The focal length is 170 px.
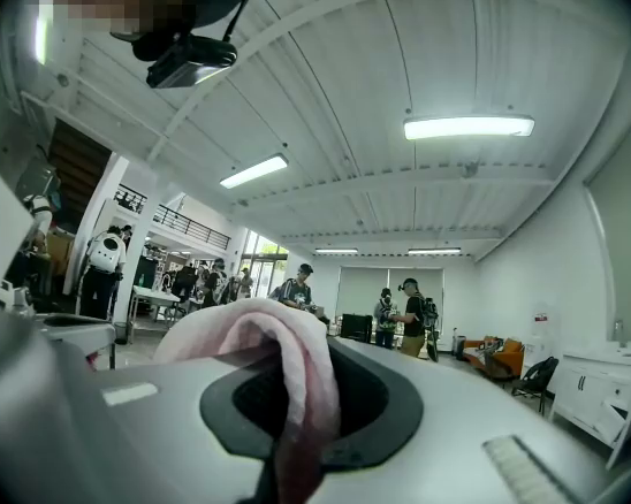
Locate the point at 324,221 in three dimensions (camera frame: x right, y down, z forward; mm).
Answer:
(198, -703, 3957)

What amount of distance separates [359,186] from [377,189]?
0.787 ft

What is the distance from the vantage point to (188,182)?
8.875ft

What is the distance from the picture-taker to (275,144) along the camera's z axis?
1.968 metres

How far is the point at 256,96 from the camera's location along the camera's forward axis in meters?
1.335

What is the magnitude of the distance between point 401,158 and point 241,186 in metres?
2.652

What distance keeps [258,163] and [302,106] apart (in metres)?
0.823

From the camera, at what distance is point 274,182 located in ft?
9.008

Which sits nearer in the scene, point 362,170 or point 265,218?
point 362,170

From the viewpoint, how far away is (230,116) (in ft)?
5.145

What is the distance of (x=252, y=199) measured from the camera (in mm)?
3334

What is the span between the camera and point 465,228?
3.040 meters

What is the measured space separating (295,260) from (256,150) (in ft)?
12.805

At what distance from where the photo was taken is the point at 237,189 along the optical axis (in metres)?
3.033

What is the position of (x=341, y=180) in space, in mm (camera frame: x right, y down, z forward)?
(385, -1072, 2468)

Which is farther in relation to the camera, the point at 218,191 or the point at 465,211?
the point at 218,191

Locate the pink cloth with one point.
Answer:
(249, 333)

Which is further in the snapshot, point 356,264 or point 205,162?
point 356,264
